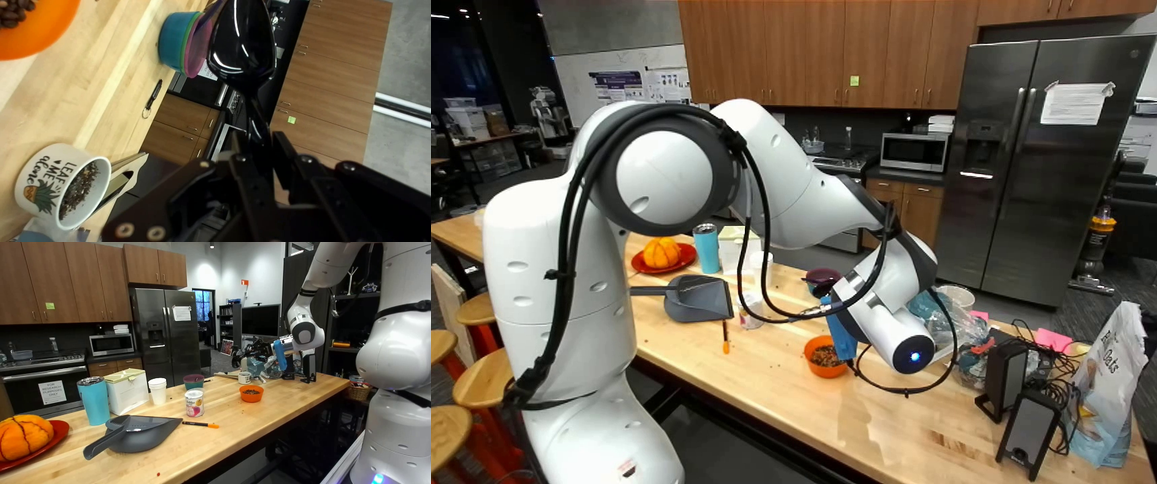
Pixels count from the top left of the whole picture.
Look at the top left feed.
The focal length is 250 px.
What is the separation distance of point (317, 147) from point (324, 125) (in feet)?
0.691

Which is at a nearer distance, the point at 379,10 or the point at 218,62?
the point at 218,62

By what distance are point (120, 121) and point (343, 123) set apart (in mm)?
2145

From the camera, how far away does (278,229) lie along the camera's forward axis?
0.072m

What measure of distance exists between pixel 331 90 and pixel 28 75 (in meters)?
2.360

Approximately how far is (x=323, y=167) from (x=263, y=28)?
9.9 cm

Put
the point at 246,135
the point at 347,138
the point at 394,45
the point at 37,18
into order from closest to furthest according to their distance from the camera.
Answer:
the point at 246,135
the point at 37,18
the point at 347,138
the point at 394,45

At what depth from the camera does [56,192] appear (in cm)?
22.8

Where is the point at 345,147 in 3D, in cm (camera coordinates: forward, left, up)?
(207.8, -109.2, -22.6)

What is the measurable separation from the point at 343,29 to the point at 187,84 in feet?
5.497

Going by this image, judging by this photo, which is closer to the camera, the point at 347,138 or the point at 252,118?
the point at 252,118

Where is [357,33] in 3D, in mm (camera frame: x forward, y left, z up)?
(2376, -1362, 840)

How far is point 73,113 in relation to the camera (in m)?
0.286

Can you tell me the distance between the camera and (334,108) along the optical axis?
2.180 metres

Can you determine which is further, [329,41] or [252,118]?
[329,41]

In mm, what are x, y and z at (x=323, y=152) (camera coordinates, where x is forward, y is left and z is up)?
(2095, -912, -271)

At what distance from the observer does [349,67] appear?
7.481 feet

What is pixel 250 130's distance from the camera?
160 millimetres

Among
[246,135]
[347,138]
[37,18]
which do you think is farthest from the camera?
[347,138]

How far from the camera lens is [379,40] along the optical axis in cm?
233.7

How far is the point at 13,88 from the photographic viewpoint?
208 mm

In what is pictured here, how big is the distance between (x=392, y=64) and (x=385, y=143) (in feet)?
3.118

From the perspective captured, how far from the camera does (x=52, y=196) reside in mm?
228
